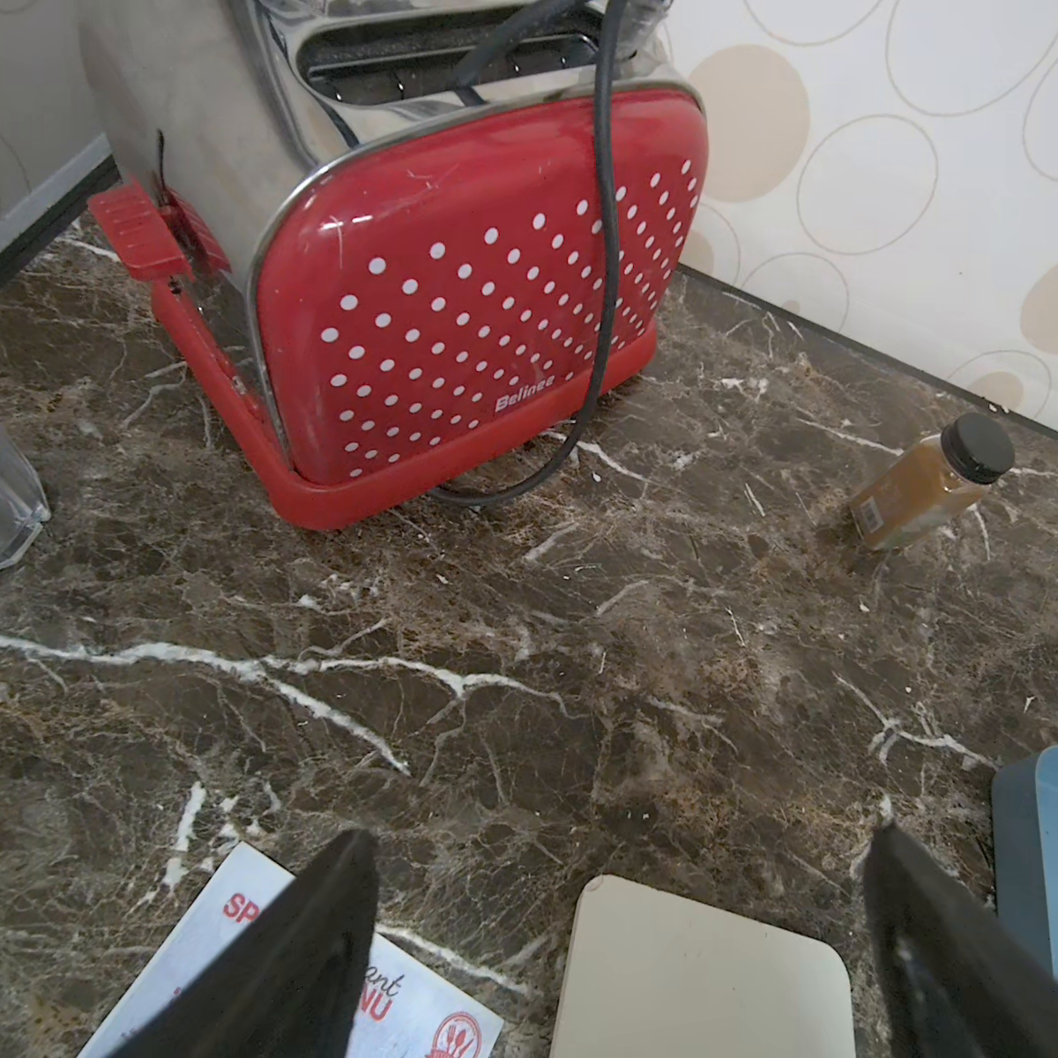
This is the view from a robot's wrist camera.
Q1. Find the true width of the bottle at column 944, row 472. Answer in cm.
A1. 5.0 centimetres

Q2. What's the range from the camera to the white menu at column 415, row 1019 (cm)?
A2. 25.5 centimetres

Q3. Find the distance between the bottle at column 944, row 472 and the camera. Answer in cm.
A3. 37.2 centimetres

